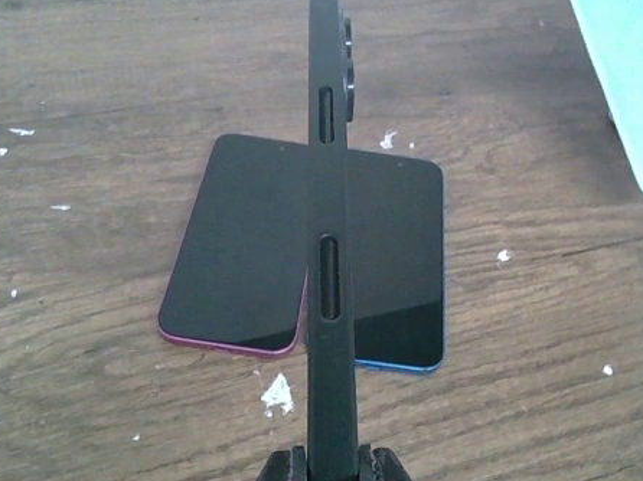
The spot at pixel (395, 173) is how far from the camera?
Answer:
Approximately 356mm.
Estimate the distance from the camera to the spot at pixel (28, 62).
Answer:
Approximately 402mm.
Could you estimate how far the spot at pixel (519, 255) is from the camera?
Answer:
Approximately 339mm.
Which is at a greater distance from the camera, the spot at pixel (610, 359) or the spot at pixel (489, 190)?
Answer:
The spot at pixel (489, 190).
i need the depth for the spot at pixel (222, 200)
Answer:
Approximately 330mm.
